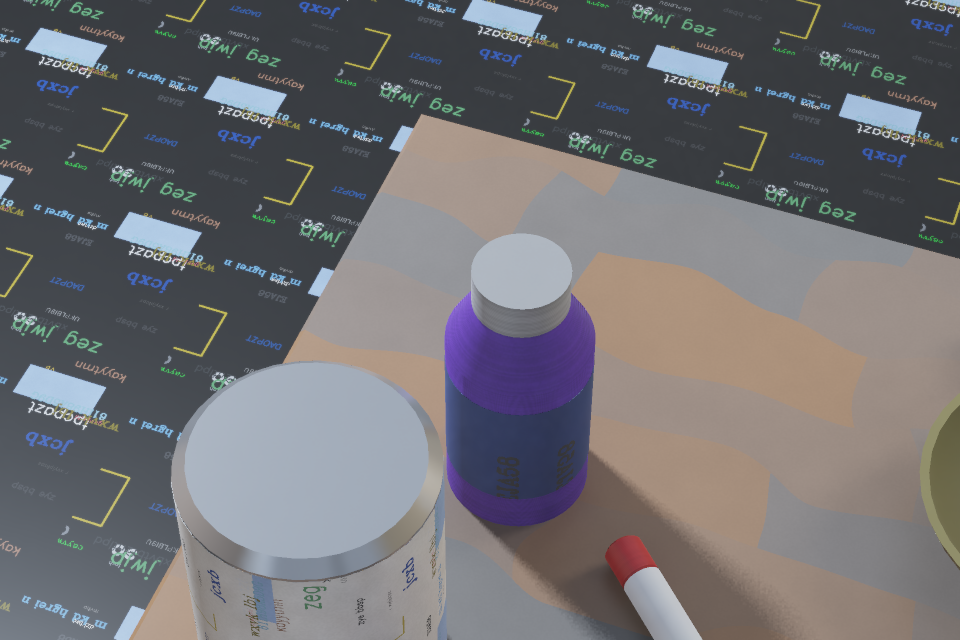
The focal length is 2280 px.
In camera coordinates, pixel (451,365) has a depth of 69 cm.
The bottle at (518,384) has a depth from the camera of 68 cm.
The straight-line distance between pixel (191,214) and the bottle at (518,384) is 113 cm.
